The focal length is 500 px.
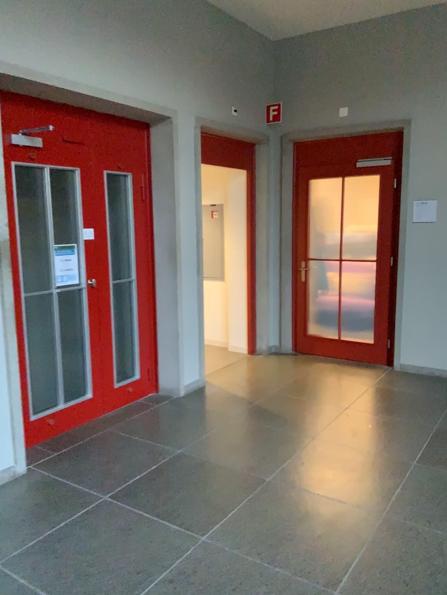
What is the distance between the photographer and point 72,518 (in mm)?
2659

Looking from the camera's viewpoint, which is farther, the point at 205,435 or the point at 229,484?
the point at 205,435

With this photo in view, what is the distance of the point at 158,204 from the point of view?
425 centimetres

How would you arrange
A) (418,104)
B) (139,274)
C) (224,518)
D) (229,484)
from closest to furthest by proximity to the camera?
(224,518)
(229,484)
(139,274)
(418,104)

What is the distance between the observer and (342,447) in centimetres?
346

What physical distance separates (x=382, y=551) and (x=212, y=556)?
805 millimetres

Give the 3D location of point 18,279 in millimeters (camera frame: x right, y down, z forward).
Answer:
(-1294, -112, 3180)

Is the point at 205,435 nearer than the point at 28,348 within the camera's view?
No

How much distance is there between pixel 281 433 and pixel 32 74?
2.90m

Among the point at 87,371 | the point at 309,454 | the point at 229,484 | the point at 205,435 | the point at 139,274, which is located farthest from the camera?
the point at 139,274

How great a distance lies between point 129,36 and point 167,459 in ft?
9.91

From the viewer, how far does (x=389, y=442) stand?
352 cm

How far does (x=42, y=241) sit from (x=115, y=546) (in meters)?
2.04

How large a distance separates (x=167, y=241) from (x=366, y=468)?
7.86ft

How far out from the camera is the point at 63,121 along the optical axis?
355 cm

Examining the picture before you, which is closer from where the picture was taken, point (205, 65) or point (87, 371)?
point (87, 371)

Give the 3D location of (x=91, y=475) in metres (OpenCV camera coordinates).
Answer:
(-0.81, 1.09, 3.09)

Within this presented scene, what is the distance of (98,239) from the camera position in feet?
12.9

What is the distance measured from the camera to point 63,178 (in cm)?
359

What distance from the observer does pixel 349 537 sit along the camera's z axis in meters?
2.50

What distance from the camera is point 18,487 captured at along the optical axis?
296 centimetres

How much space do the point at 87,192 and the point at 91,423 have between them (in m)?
1.78

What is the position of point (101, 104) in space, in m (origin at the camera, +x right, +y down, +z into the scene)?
(-0.88, -1.38, 3.60)
